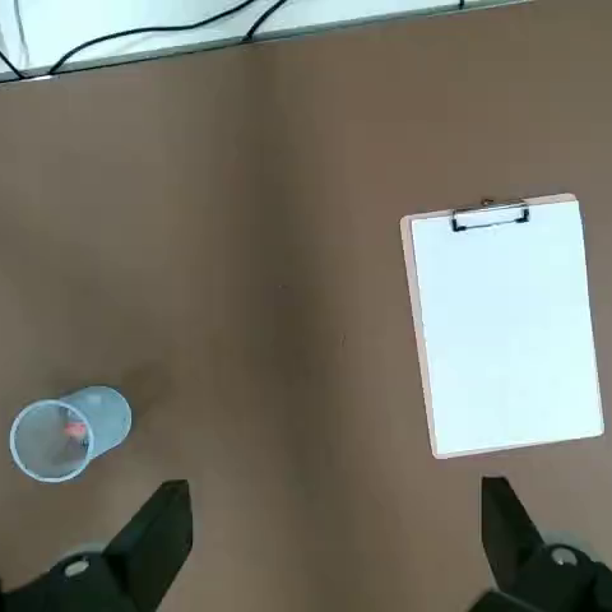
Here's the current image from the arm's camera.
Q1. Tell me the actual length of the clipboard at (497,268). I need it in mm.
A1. About 313 millimeters, I think.

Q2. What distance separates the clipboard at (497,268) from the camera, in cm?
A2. Looks like 62 centimeters.

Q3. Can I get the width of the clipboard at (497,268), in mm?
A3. Something like 221 millimeters.

